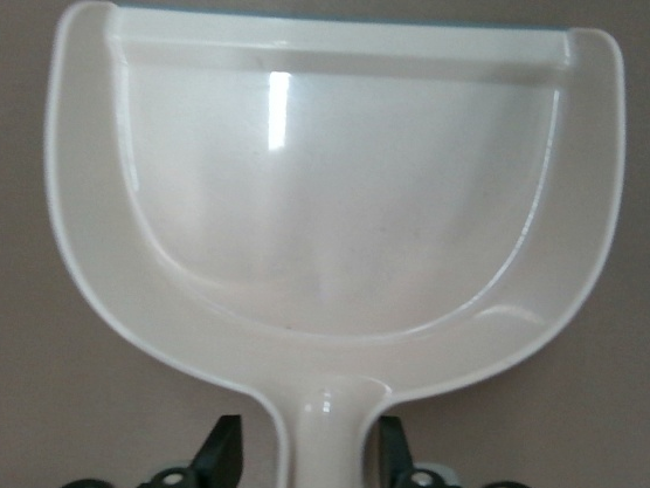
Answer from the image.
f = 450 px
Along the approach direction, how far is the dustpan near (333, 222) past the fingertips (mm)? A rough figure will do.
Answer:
59 mm
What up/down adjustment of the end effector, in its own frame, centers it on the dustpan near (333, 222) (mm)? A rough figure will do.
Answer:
up 87 mm
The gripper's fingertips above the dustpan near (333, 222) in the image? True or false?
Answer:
false
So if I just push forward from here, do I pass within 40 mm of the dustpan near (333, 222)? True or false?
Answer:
false
